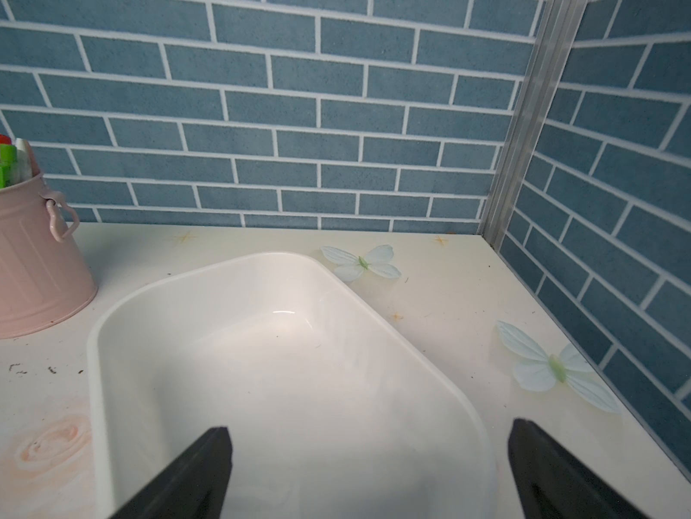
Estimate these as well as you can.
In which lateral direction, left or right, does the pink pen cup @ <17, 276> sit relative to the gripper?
That's left.

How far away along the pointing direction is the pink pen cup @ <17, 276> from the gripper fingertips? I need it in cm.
Something like 14.6 centimetres.

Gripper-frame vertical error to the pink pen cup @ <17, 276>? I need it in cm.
Move the gripper 2.3 centimetres down.

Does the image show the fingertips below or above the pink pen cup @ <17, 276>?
In the image, the fingertips are below the pink pen cup @ <17, 276>.

